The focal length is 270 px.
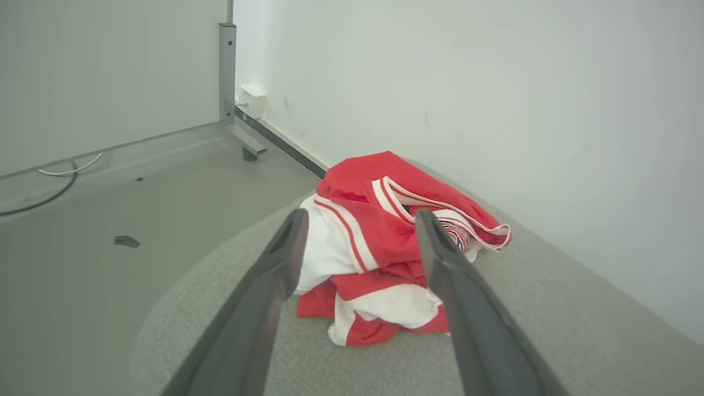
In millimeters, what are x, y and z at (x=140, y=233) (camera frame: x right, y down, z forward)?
(-464, 95, 580)

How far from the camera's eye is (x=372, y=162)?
29.1 centimetres

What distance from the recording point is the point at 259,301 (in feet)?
0.229

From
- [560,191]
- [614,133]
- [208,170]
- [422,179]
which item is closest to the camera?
[422,179]

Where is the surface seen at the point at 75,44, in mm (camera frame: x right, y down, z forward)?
(-540, -286, 493)

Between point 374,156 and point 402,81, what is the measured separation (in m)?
0.434

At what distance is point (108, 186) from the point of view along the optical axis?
2.114 feet

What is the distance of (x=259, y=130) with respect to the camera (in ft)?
3.339

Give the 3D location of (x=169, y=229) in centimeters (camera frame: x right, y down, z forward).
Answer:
(-41.9, 8.9, 61.0)

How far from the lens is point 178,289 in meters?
0.247

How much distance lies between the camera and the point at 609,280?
0.560 m

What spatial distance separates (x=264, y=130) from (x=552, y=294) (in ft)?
3.144

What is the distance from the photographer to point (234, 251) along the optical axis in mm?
283

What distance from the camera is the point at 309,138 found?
35.46 inches

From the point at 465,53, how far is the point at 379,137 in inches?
11.33

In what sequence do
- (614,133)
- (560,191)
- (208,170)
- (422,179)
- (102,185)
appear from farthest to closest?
(208,170)
(102,185)
(560,191)
(614,133)
(422,179)

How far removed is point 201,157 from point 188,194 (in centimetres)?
17.7

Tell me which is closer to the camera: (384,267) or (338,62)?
(384,267)

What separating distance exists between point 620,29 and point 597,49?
4.1 cm

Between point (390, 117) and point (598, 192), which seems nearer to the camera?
point (598, 192)

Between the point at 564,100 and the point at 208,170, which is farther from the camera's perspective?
the point at 208,170

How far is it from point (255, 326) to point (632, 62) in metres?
0.668

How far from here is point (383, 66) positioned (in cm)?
67.4
